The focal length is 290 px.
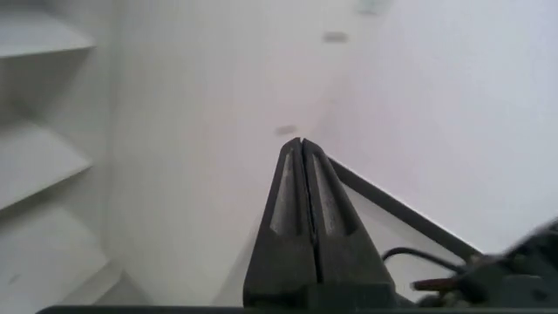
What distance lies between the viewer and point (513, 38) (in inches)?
17.02

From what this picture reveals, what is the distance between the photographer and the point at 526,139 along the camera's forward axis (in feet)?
1.556

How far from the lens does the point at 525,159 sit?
1.582ft

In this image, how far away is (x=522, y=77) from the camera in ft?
1.453
